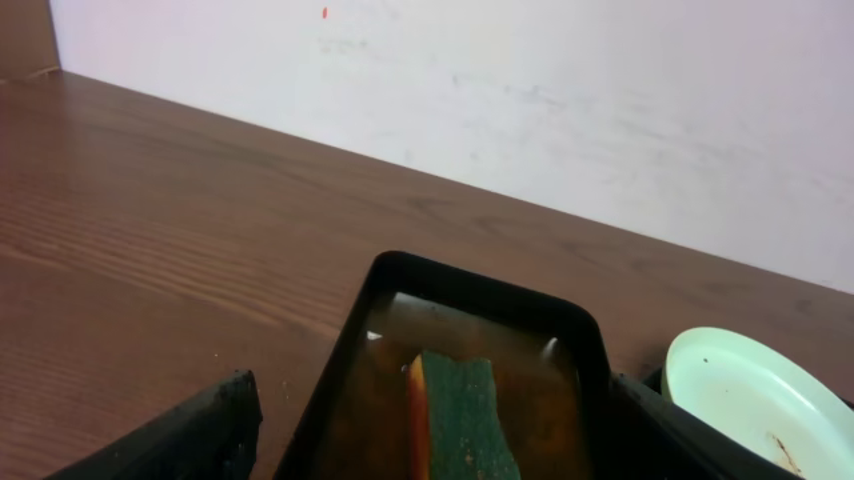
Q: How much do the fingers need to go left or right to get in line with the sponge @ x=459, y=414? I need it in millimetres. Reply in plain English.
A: The left/right gap between the gripper fingers and the sponge @ x=459, y=414 measures 17 millimetres to the right.
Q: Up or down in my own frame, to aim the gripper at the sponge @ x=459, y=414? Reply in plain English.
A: In the gripper's frame, pointing straight at the sponge @ x=459, y=414 requires the gripper to move down.
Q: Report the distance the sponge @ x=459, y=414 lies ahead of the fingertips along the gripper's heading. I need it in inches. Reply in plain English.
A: The along-axis distance from the fingertips to the sponge @ x=459, y=414 works out to 4.5 inches.
